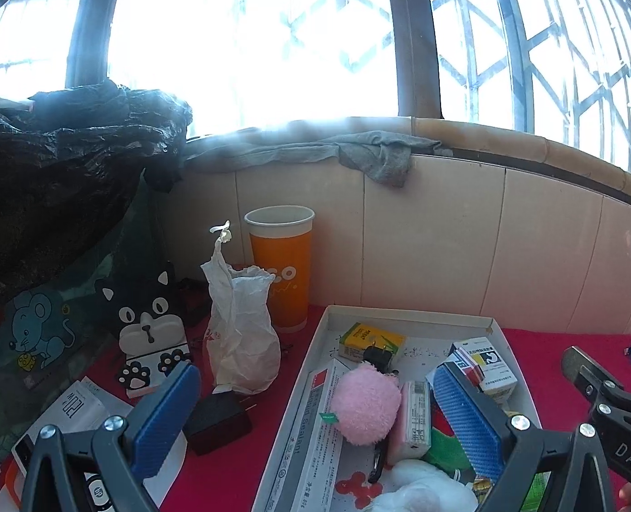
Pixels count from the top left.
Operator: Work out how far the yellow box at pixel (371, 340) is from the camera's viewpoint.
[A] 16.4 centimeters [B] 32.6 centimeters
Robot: B
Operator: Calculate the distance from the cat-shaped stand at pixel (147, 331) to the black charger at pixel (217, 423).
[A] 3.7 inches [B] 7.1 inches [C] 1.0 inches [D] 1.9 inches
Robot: B
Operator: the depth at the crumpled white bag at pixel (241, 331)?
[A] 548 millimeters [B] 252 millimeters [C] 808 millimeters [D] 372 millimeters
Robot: B
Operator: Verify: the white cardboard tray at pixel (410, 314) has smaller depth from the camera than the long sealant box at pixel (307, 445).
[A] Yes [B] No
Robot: B
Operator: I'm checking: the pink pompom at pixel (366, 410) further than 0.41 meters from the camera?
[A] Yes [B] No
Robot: B
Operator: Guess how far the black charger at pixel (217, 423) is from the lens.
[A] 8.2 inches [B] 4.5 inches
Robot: A
